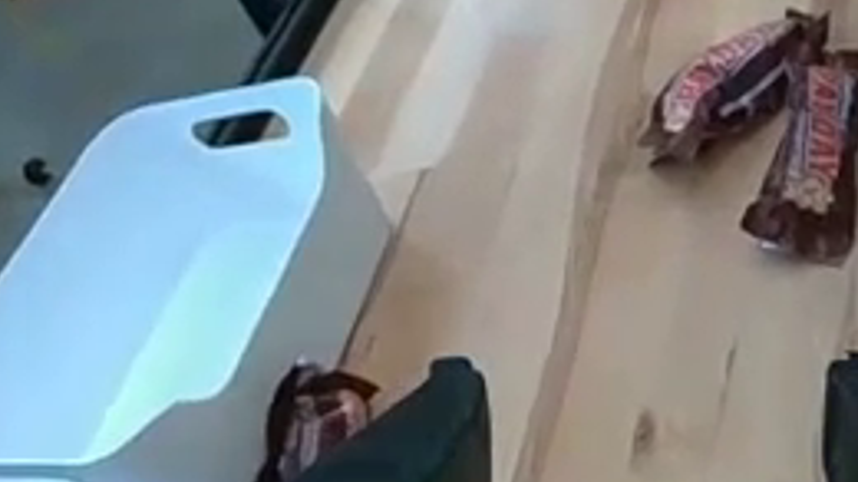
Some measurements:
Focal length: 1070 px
- length of the crinkly brown PayDay bar at (727, 90) (centimeters): 8.8
- the crinkly brown PayDay bar at (727, 90) span across (centimeters): 3.8
- distance from camera to the white rectangular plastic bin at (183, 278) (centimeters): 54.2
